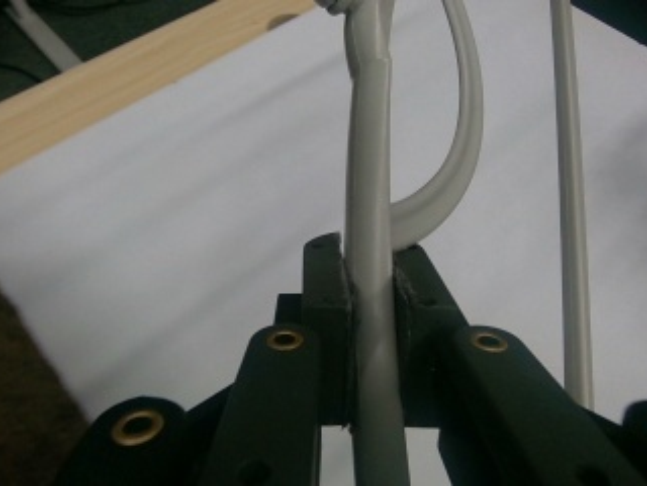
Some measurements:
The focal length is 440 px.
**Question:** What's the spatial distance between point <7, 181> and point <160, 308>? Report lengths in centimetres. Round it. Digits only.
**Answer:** 16

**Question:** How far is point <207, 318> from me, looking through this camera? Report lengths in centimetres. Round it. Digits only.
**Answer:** 29

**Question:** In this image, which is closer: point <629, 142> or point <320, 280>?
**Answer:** point <320, 280>

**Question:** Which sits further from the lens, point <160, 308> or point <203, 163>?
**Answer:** point <203, 163>

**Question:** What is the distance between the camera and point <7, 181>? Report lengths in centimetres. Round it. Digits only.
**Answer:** 33

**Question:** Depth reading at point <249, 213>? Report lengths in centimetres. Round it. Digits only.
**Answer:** 33

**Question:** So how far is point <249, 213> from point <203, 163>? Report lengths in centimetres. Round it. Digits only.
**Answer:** 6

